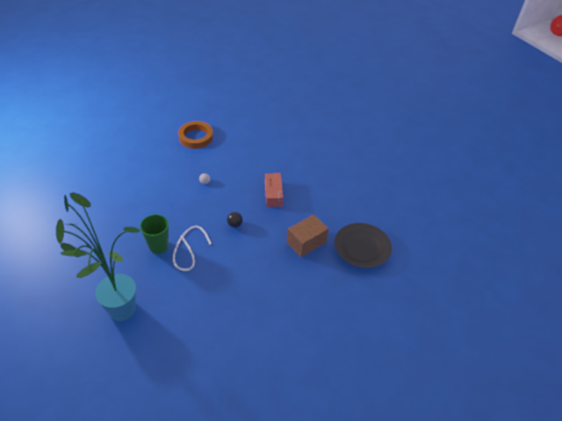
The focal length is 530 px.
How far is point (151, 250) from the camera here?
1.351 m

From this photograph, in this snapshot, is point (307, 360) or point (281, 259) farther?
point (281, 259)

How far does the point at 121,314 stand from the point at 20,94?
1028mm

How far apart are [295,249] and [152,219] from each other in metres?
0.377

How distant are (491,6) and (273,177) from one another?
1.449 m

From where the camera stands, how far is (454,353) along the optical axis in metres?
1.213

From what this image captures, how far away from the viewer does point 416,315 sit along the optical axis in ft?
4.183

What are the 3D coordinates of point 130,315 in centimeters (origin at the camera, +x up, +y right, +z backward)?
(-24.7, -35.4, -122.5)

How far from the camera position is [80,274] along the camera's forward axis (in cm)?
90.0

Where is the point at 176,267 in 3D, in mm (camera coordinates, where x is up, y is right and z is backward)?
(-146, -264, -1329)

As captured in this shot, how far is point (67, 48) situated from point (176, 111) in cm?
60.1

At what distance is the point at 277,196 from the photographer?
146.5 cm

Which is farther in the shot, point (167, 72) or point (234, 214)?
point (167, 72)

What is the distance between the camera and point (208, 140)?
164.0 cm

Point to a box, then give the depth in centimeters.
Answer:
[273, 190], 147.8 centimeters

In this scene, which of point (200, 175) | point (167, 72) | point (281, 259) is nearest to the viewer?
point (281, 259)

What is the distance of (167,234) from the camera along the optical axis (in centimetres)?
132.4

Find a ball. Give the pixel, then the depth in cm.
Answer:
(234, 219), 140.0 cm

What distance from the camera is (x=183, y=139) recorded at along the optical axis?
1.626 m
